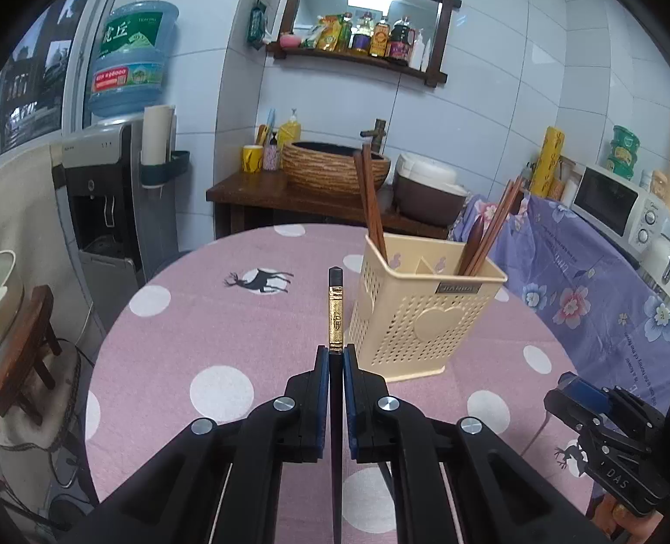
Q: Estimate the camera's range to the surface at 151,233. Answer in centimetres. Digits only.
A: 71.7
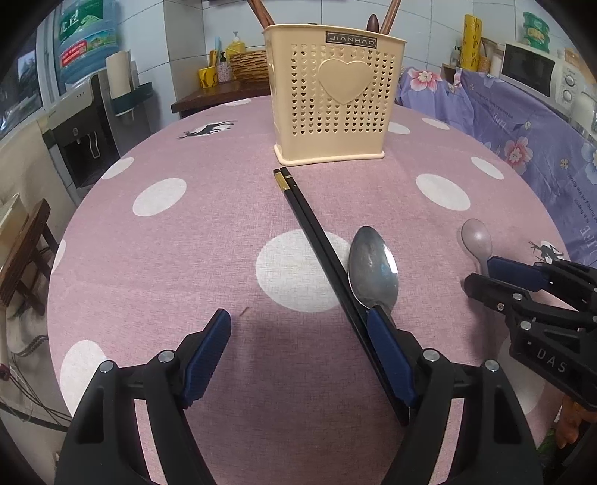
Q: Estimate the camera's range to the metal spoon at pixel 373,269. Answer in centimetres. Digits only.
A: 13.2
